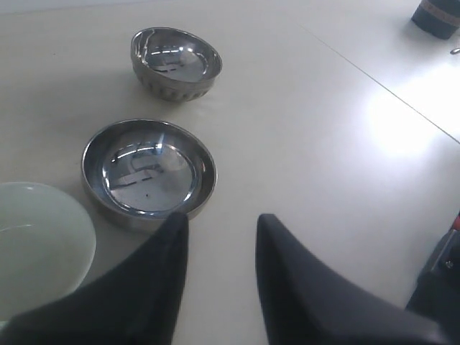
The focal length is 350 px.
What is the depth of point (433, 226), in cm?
54.0
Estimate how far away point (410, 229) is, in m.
0.52
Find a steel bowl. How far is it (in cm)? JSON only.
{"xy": [176, 65], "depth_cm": 56.8}
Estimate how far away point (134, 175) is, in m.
0.39
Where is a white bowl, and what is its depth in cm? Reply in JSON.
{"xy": [47, 230], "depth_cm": 35.4}
